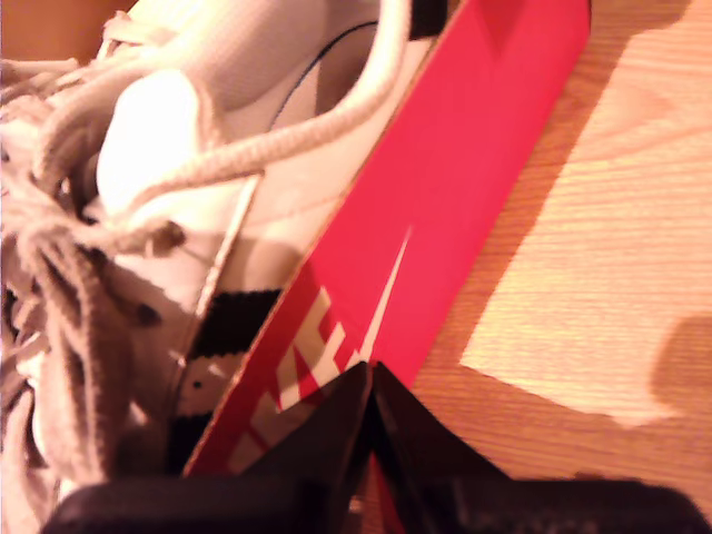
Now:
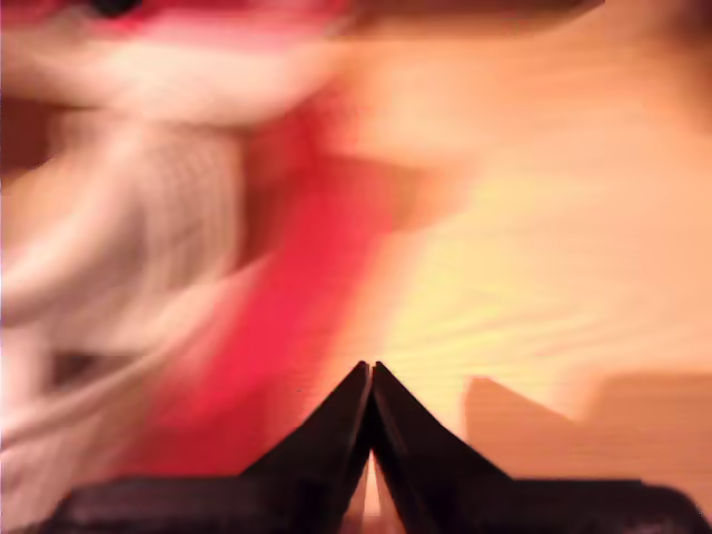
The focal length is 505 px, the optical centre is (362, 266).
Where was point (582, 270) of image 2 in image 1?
out of view
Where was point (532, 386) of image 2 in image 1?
out of view
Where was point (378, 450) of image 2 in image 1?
on the gripper
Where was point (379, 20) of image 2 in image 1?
out of view
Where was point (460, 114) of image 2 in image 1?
out of view
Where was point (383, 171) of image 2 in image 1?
out of view
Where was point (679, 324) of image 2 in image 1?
out of view
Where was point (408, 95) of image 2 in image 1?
out of view
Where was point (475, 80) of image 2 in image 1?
out of view
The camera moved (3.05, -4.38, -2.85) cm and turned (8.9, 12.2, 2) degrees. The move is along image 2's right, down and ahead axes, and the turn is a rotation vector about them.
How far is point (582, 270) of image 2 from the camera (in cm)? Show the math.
In image 1: out of view, so can't triangulate
Depth ~ 23.0 cm
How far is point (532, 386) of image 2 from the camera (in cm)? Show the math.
In image 1: out of view, so can't triangulate
Depth ~ 20.8 cm
